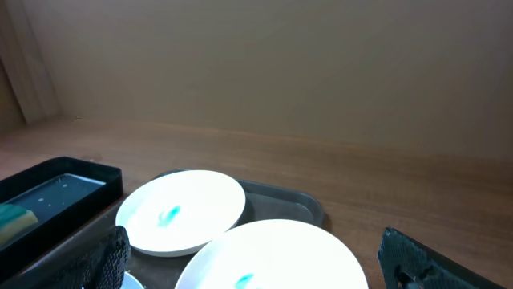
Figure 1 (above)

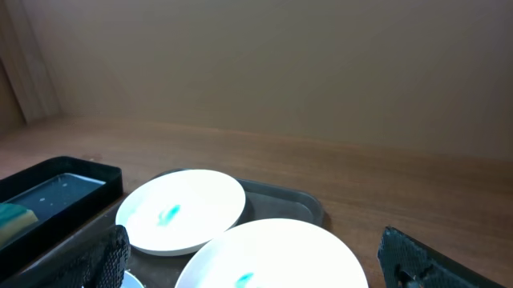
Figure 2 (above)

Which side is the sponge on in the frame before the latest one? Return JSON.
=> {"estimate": "left"}
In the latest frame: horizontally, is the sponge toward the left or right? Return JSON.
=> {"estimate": "left"}
